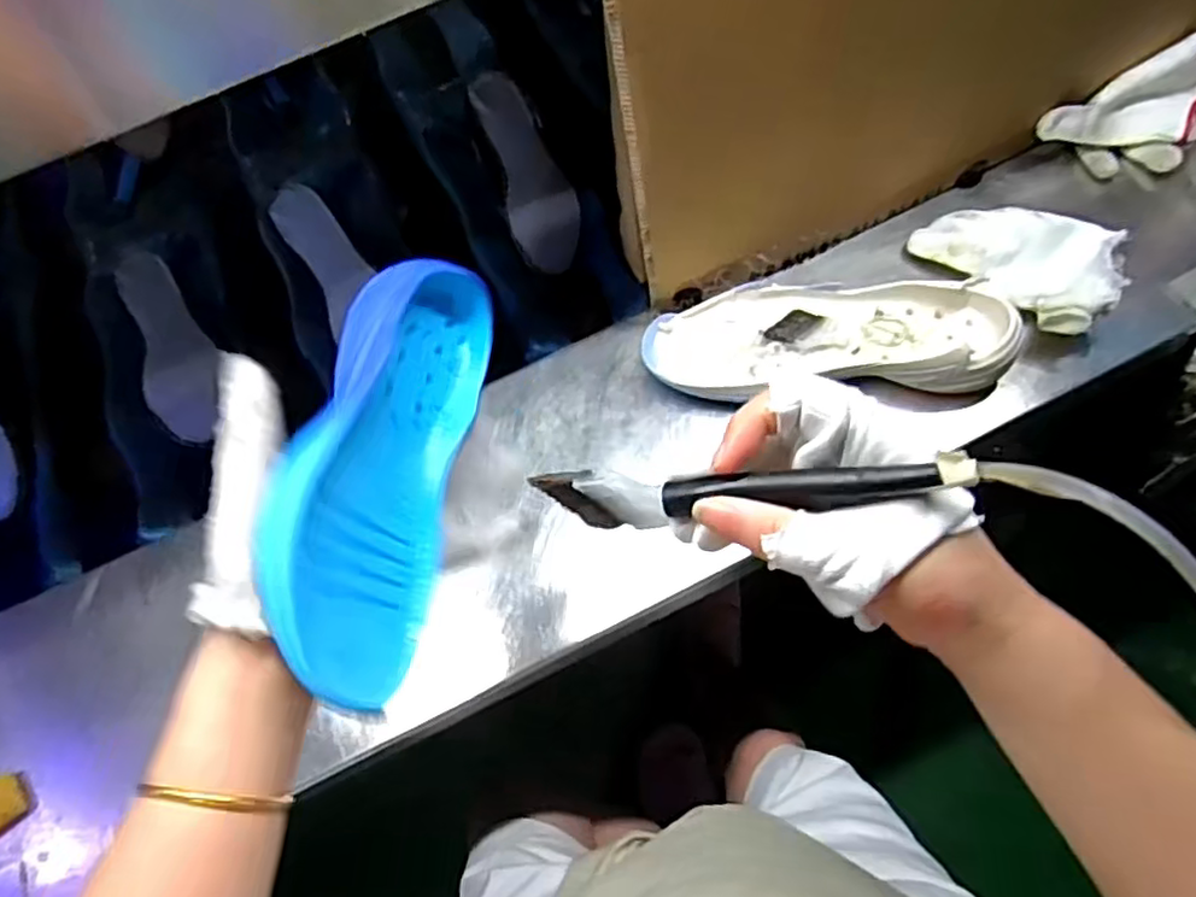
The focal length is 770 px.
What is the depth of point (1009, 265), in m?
0.623
